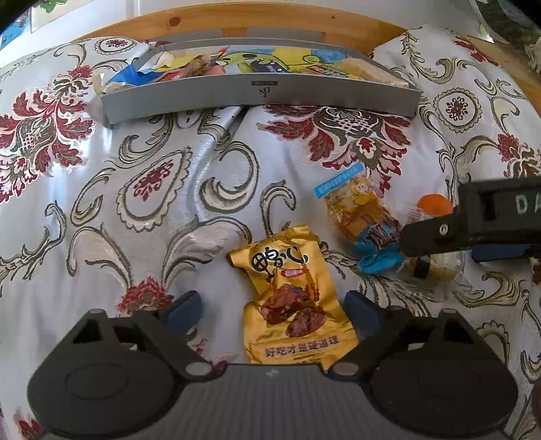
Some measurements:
> How much farther into the scene does the point at column 114, row 47 lie than the point at column 145, row 188? A rough figure will do. Write numbers in words.
sixty-seven millimetres
> Compute the norm of the vector from the point at column 348, row 314 to the point at column 302, row 383. A rough figure will do. Write numbers in words.
eighty-seven millimetres
> Work out how far the point at column 302, row 383 is from the camera's viewpoint. A rough figure will do. Write numbers in words.
fifty-four millimetres
> Estimate the distance from the camera to the point at column 348, row 314. A rough figure will do. Write numbers in words.
one hundred thirty-three millimetres
